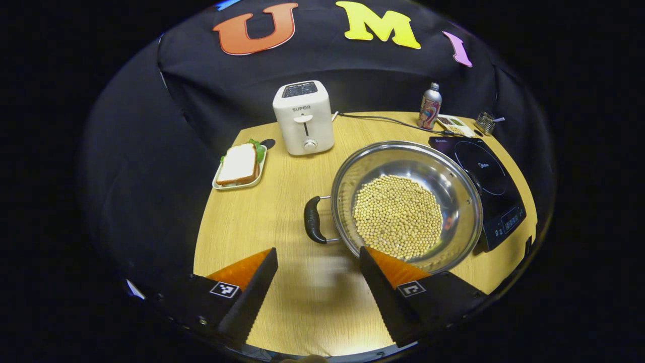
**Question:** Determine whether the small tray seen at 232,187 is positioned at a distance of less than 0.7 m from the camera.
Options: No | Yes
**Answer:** Yes

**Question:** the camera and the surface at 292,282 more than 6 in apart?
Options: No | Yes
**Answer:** Yes

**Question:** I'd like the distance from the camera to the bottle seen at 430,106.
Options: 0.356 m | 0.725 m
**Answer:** 0.356 m

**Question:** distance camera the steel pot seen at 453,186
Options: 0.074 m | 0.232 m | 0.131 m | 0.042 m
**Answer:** 0.232 m

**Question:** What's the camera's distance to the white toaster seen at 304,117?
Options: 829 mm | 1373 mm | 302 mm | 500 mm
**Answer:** 302 mm

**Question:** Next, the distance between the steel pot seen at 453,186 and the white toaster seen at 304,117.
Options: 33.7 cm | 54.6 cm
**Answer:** 33.7 cm

